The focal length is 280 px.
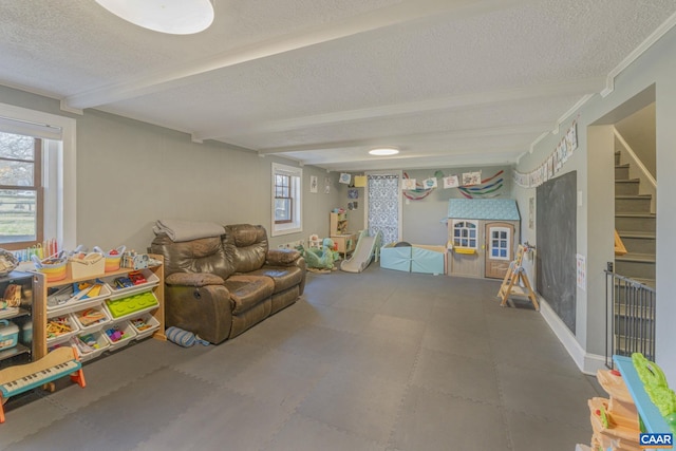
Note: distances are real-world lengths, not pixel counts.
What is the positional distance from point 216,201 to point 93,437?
3.05m

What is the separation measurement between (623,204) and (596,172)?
1.43 meters

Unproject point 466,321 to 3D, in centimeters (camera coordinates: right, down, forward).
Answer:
(159, 119, 343)

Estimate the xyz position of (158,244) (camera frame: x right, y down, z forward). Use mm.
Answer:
(-2046, 217, 3170)

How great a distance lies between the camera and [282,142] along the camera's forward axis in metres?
4.30

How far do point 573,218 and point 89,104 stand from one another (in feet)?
15.2

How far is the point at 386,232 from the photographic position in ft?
24.5

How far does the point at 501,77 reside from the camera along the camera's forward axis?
2.08m

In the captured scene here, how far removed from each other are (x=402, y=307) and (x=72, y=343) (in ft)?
11.5

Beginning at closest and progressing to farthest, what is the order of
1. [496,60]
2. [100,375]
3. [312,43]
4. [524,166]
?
[312,43], [496,60], [100,375], [524,166]

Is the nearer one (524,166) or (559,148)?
(559,148)

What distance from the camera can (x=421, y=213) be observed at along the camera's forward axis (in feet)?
22.9

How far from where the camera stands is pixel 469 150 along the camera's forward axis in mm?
4684

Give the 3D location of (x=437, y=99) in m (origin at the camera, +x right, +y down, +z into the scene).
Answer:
(0.90, -1.13, 2.50)

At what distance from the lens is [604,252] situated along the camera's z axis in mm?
2330

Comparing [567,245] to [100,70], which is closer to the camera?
[100,70]

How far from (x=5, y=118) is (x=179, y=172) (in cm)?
153

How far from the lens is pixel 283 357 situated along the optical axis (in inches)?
102

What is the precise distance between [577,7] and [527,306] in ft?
12.3

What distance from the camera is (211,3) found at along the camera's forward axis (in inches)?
50.2

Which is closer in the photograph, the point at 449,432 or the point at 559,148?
the point at 449,432

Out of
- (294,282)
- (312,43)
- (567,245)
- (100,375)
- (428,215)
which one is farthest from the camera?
(428,215)

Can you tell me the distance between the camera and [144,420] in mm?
1802
